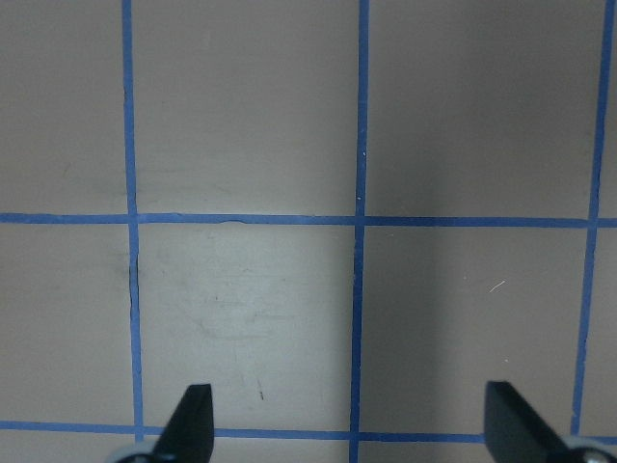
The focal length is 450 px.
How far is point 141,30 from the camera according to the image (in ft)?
1.482

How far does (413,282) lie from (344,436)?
18.8cm

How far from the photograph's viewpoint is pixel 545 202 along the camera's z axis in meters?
0.459

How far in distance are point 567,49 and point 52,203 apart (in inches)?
21.74

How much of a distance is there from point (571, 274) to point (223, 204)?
1.220 feet

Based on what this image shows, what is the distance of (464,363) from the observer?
479mm

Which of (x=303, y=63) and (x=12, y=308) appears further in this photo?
(x=12, y=308)

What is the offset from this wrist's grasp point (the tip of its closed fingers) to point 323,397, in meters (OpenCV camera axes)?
(0.000, 0.124, 0.327)

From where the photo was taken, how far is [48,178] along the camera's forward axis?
47.0cm

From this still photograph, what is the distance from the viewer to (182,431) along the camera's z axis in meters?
0.116

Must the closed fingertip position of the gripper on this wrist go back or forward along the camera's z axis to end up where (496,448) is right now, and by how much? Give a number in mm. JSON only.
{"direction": "back", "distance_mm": 24}

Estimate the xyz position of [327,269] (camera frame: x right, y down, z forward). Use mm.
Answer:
(15, 41, 473)

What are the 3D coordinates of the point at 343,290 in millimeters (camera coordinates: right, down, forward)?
(33, 64, 475)

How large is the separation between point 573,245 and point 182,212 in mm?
409

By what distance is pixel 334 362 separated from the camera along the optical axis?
19.01 inches

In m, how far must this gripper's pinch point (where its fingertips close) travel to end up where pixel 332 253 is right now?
0.312

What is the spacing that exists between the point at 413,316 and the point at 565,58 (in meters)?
0.303

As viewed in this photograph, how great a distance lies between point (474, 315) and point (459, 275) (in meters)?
0.047

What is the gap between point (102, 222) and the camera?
1.554ft

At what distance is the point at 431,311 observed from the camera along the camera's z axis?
1.555ft

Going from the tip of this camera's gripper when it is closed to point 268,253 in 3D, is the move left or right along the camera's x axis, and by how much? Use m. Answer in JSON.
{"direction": "left", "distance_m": 0.059}

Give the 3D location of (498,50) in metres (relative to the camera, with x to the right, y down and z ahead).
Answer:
(0.186, -0.180, 0.444)

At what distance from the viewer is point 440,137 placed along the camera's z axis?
0.455 meters

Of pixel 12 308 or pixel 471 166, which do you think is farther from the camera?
pixel 12 308
